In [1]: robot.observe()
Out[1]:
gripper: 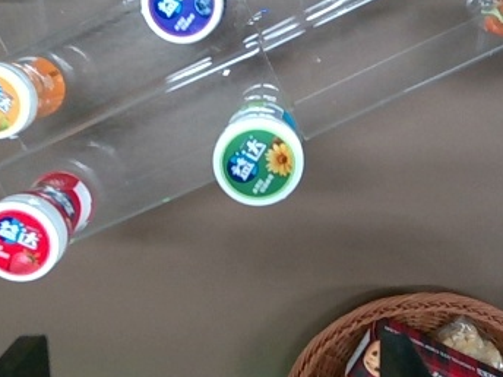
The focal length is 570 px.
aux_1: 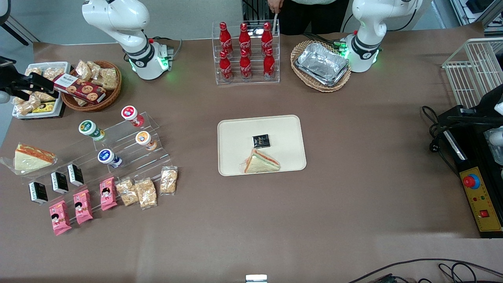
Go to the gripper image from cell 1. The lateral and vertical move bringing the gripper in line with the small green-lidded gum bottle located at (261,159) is 1.2 cm to the right and 2.2 cm up.
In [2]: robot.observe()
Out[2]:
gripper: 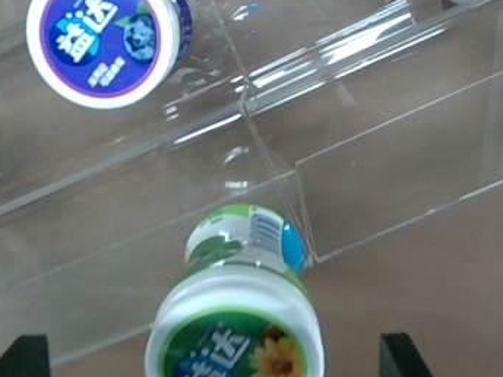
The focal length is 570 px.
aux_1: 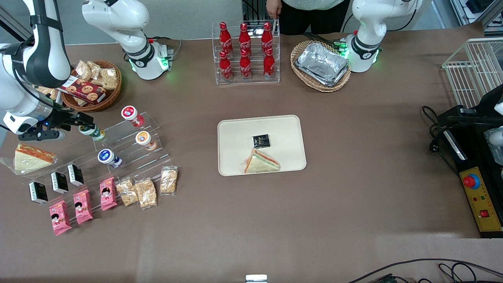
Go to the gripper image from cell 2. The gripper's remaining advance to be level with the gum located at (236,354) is 1.2 cm.
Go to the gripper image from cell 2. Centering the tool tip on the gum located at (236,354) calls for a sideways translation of 0.4 cm to the right.
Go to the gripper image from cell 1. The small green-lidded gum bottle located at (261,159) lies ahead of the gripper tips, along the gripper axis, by 18.9 cm.
